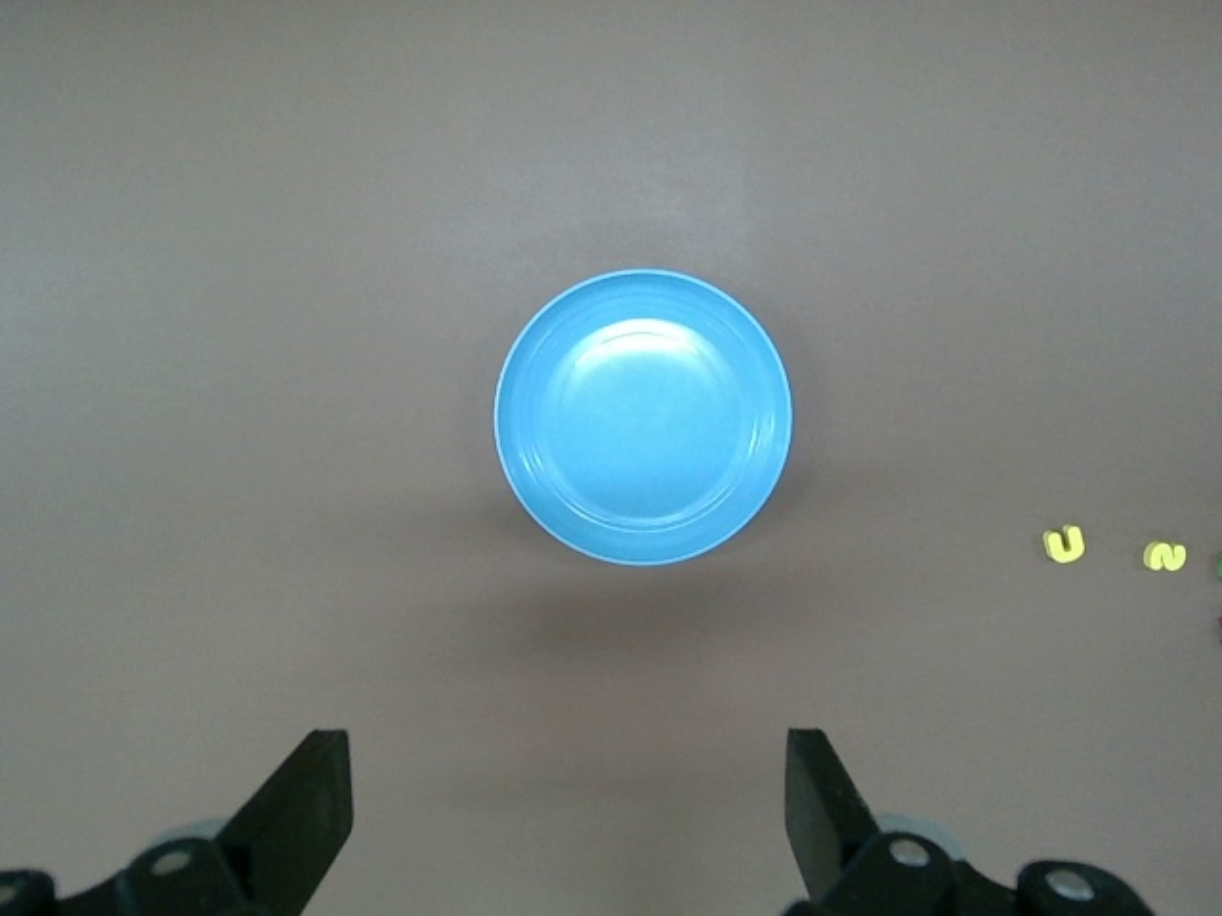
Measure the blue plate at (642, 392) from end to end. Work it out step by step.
True size: about 19.7 cm
Opposite edges: (495, 416), (791, 416)
Apparent size = 791 - 495 = 296 px
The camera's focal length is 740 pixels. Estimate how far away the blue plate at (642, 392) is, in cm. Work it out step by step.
Distance = focal length * true size / apparent size = 740 * 19.7 / 296 = 49.2 cm
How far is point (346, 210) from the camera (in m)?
0.495
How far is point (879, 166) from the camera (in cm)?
48.4
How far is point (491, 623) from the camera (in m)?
0.540
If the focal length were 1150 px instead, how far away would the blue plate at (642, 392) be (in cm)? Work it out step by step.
Distance = focal length * true size / apparent size = 1150 * 19.7 / 296 = 76.5 cm
